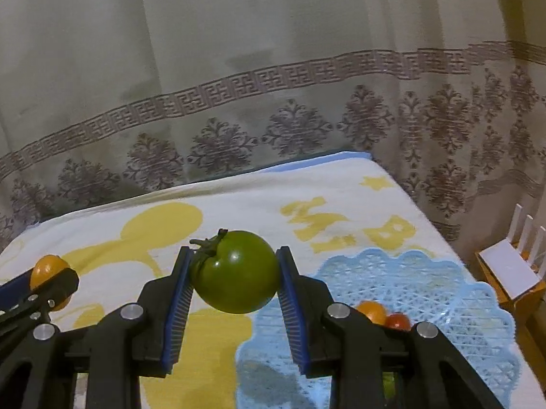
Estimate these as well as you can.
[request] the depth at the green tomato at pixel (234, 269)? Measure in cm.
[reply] 10.0 cm
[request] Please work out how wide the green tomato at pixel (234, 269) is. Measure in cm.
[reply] 3.3 cm
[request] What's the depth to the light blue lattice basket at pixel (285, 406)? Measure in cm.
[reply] 17.0 cm
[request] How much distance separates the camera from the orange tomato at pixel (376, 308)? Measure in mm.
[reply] 211 mm
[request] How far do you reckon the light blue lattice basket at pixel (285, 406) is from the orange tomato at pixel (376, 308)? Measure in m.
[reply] 0.109 m
